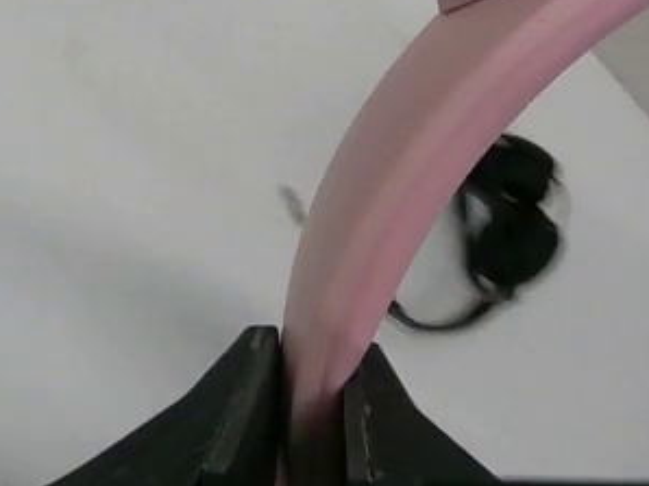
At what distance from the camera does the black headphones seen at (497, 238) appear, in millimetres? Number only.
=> 652
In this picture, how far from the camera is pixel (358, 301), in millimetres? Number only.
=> 116
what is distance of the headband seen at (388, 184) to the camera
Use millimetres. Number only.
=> 112
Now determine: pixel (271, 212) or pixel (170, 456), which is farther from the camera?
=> pixel (271, 212)
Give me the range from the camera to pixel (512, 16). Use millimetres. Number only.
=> 108
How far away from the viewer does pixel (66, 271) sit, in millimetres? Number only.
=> 488
